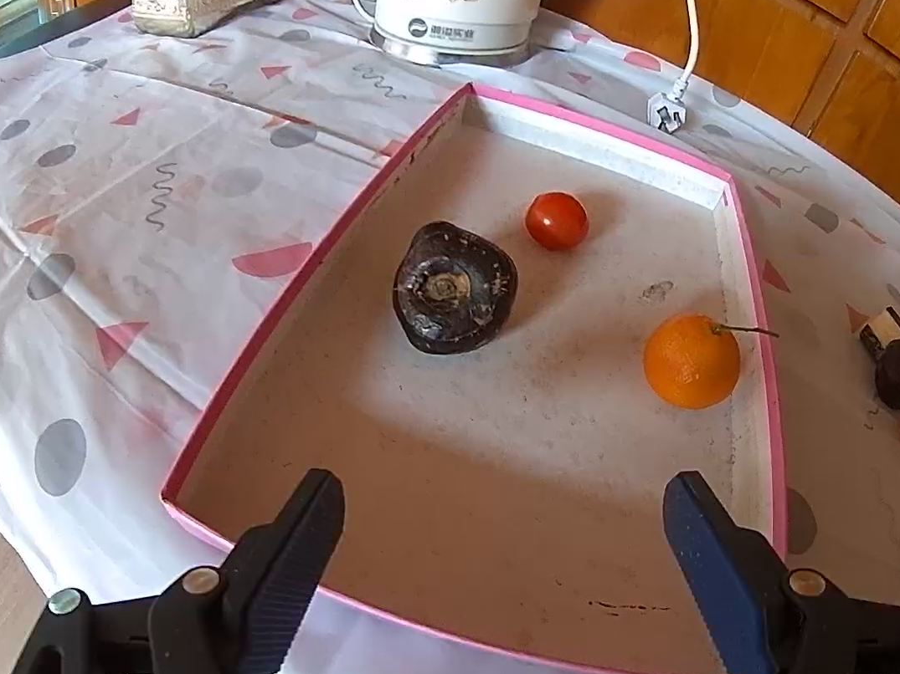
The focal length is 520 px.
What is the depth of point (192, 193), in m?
0.236
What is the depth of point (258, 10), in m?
0.429
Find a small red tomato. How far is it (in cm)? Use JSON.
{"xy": [555, 221], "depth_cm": 23.7}
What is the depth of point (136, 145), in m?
0.256
